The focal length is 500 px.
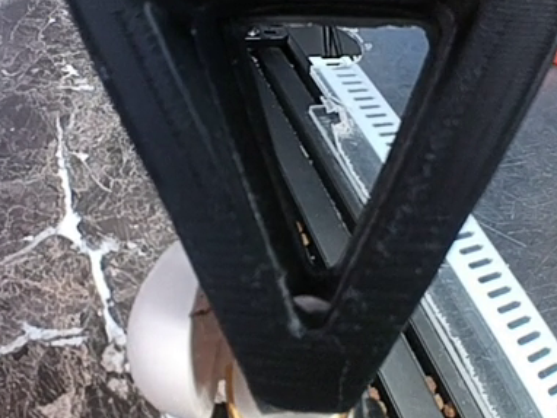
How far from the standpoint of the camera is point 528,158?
358mm

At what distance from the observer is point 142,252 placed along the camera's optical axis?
10.03 inches

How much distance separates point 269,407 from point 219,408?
0.02 meters

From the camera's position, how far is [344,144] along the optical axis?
1.099ft

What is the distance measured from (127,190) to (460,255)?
0.649 feet

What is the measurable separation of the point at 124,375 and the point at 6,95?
0.770 feet

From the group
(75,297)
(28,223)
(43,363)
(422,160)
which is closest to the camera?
(422,160)

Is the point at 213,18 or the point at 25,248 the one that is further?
the point at 25,248

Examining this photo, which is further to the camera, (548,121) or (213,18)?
(548,121)

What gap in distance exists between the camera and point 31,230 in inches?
9.89

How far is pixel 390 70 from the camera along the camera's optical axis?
41.7 centimetres

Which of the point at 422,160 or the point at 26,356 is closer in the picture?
the point at 422,160

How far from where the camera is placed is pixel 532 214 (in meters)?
0.31

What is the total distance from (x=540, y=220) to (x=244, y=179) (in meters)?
0.31

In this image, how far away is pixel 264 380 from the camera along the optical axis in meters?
0.07

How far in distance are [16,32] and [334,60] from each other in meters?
0.29

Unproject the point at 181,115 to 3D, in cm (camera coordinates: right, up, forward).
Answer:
(-1.1, 1.1, 5.7)

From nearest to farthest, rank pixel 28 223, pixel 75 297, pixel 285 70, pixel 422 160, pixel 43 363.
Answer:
1. pixel 422 160
2. pixel 43 363
3. pixel 75 297
4. pixel 28 223
5. pixel 285 70

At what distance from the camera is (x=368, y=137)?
344mm

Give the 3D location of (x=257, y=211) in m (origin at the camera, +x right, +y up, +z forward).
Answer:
(-0.003, 0.000, 0.063)

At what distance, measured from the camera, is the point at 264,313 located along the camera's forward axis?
0.217ft

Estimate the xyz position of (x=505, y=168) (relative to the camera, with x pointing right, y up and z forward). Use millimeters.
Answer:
(168, 28, 345)
